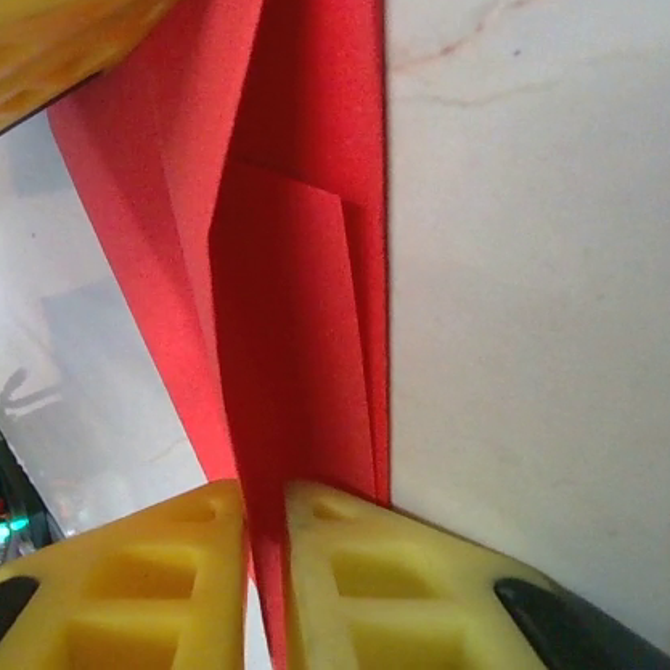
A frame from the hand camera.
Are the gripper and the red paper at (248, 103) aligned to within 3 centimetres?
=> No.
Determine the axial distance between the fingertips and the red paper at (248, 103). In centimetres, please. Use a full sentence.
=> To be level with the red paper at (248, 103), the gripper must still advance 0.8 centimetres.
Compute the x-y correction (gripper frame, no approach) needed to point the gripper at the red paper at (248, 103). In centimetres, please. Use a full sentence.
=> The in-plane displacement from the gripper axis to the red paper at (248, 103) amounts to 0.2 centimetres left and 5.8 centimetres up.
